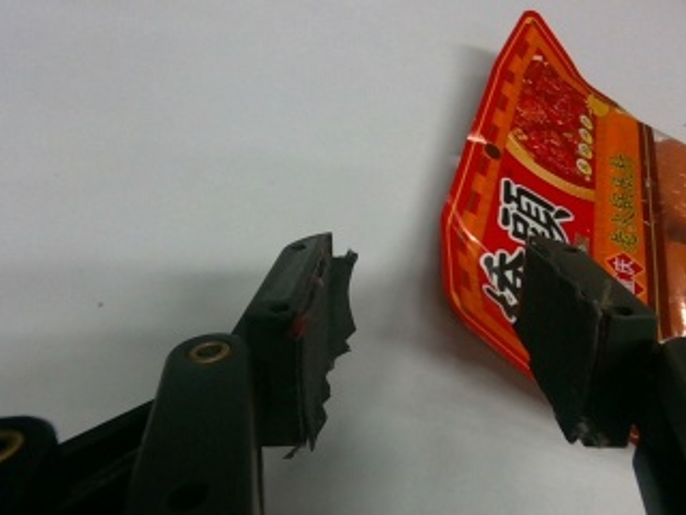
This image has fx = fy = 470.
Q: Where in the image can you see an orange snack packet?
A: (627, 215)
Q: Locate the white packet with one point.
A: The camera can't see the white packet from here.
